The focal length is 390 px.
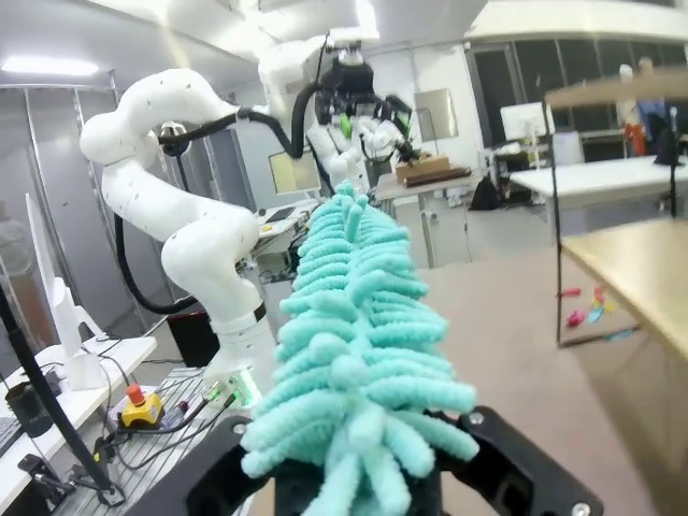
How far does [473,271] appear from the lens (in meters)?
0.84

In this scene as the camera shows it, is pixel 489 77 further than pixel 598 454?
Yes

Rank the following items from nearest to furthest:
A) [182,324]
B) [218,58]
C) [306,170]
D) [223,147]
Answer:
[182,324]
[306,170]
[218,58]
[223,147]

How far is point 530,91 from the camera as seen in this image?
5.60m

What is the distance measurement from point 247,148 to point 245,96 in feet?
2.58

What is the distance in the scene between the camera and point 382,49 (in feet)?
17.21

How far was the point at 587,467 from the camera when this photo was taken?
298mm

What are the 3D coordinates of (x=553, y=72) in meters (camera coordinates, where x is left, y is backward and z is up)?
(-3.619, -5.439, 3.402)

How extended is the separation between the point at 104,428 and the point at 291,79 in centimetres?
86.3

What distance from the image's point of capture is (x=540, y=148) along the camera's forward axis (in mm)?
4834

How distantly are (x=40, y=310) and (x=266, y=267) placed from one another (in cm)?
190.3

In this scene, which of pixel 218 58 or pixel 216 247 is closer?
pixel 216 247

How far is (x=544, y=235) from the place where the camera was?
10.777 feet

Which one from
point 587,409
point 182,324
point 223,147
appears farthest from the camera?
point 223,147

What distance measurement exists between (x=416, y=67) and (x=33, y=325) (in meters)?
5.86

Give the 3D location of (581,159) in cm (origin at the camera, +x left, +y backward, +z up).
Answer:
(-317.0, -438.2, 145.9)

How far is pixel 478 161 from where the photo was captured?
527.2 centimetres

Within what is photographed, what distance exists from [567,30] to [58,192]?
6.95 metres

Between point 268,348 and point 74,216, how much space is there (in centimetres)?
310.2

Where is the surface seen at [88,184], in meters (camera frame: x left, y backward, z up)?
(2.375, -2.984, 0.779)

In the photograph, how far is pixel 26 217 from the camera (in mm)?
2296

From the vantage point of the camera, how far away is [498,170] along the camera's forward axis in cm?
479.1

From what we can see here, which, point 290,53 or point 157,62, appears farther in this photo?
point 157,62
